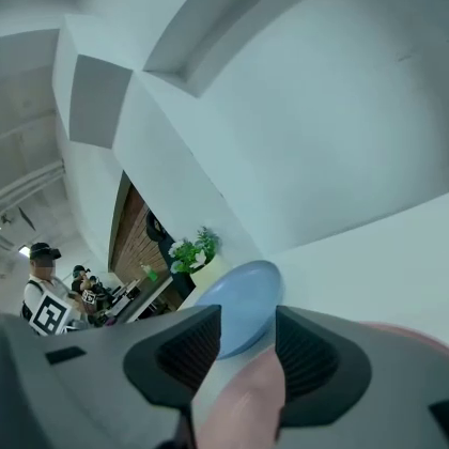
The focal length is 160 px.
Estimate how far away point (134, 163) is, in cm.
54.8
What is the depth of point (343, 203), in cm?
46.7
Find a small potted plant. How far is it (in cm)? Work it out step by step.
Position in the image: (197, 258)
Opposite edges: (175, 273), (216, 251)
Span in the image = √((216 − 175)² + (273 − 251)²) = 47 px
True span ≈ 14.5 cm
Distance = focal length × true span / span in the image = 160 × 14.5 / 47 = 49.4 cm
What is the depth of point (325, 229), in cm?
53.6
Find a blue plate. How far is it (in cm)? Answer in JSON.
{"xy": [248, 294], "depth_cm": 35.1}
